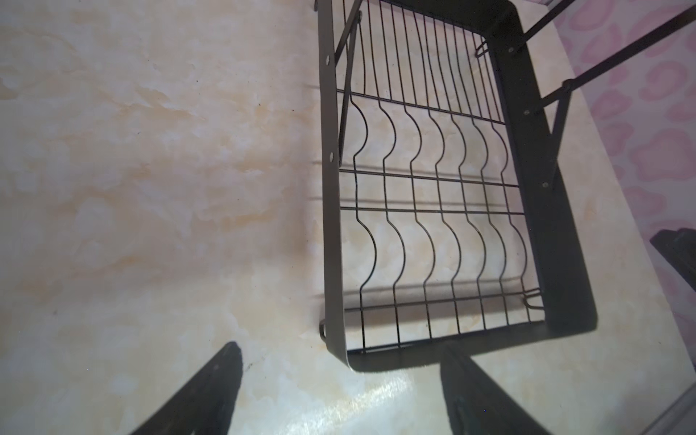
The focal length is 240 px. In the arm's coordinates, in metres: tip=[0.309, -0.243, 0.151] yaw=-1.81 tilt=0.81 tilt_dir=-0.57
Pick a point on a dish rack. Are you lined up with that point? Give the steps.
Dish rack: pixel (453, 252)
Going straight down, the gripper lands at: (286, 321)
Gap right in the image ≈ 0.193 m
Gap up in the image ≈ 0.066 m
Image right, in the arm's axes = (cos(yaw), sin(yaw)) = (cos(-1.81), sin(-1.81)) = (-0.237, -0.972)
Image up, in the arm's axes = (-sin(yaw), cos(yaw)) = (0.972, -0.237)
Move = gap right · image right + gap up · image up = 0.193 · (-0.237, -0.972) + 0.066 · (0.972, -0.237) = (0.018, -0.203) m
New position = tip + move = (0.309, -0.243) + (0.018, -0.203) = (0.327, -0.446) m
Distance to move = √(0.018² + (-0.203)²) = 0.204 m
Lined up (within 0.02 m)? 0.204 ≥ 0.02, so no
